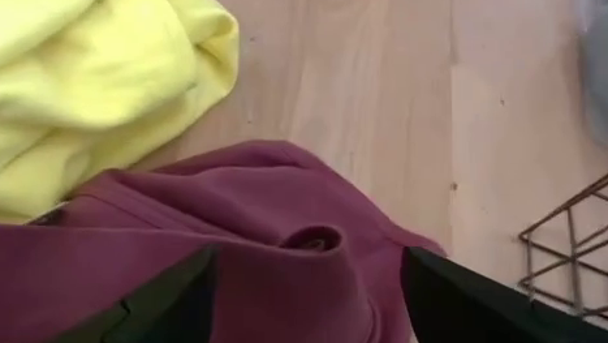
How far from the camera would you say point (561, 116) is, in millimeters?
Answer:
about 296 millimeters
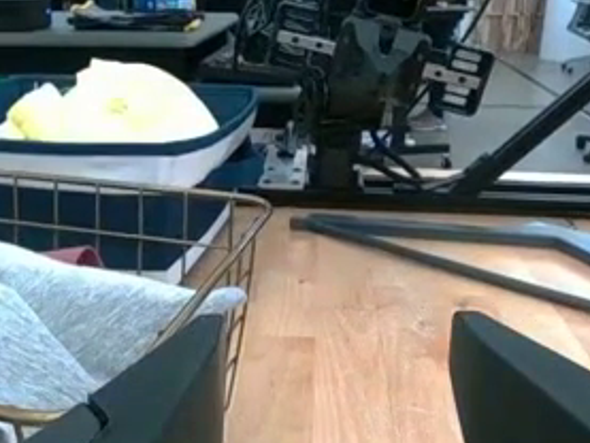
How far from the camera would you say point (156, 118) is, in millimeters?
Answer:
about 584 millimeters
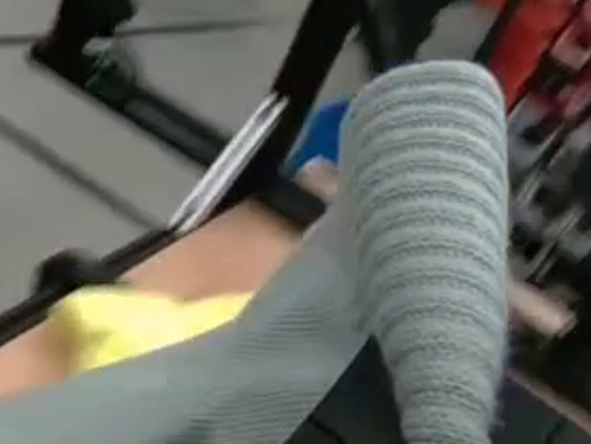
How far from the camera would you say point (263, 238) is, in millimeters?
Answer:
about 671 millimeters
